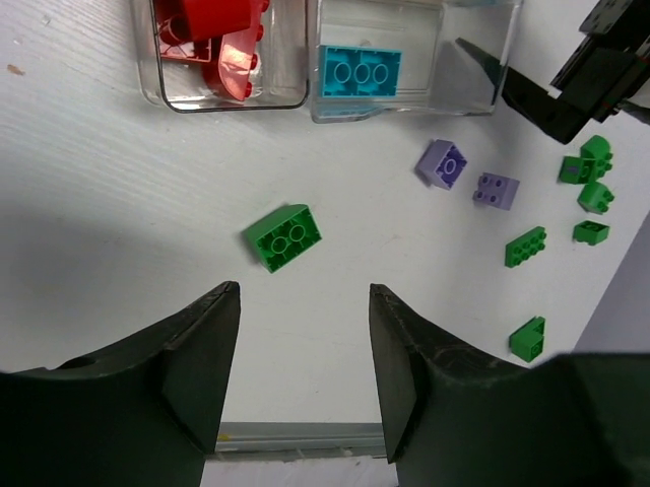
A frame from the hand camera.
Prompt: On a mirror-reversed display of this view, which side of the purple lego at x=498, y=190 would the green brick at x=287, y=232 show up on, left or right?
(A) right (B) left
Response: A

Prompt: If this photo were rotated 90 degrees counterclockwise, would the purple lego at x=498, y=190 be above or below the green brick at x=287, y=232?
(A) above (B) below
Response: A

